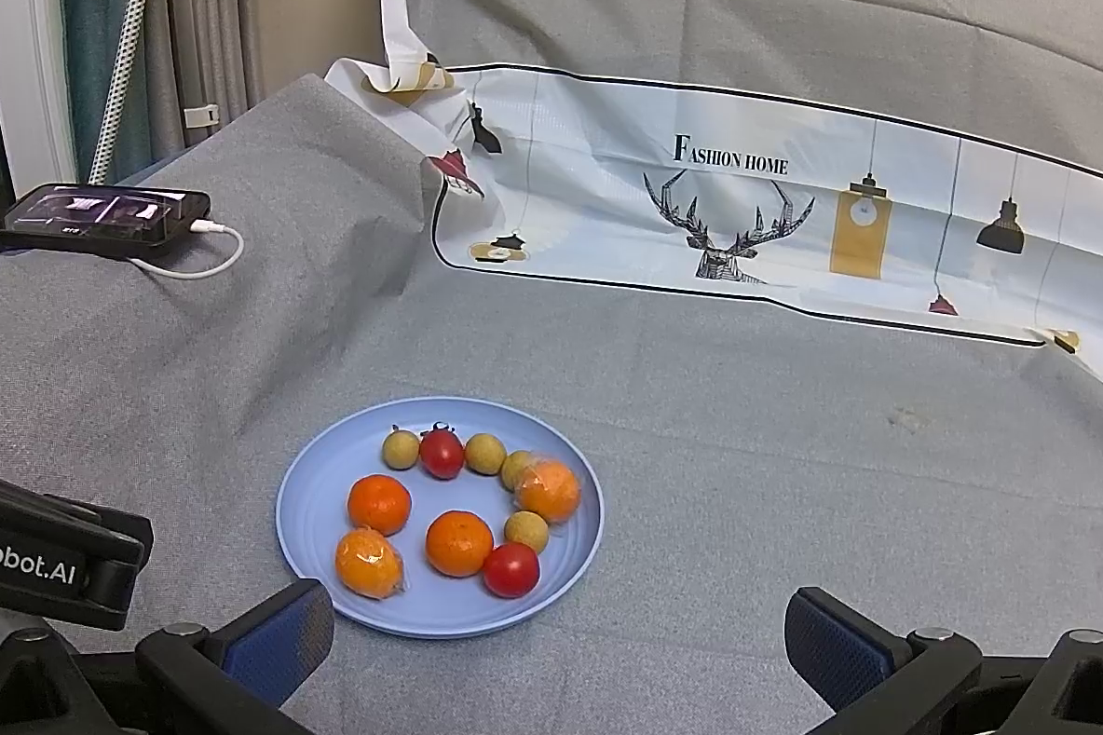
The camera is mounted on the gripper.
Should a person facing the camera turn right to look at the black phone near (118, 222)?
Answer:
yes
If paper is unrolled rightward across the image from beyond both, which of the black phone or the orange near (460, 537) vanishes under it second?
Answer:
the orange
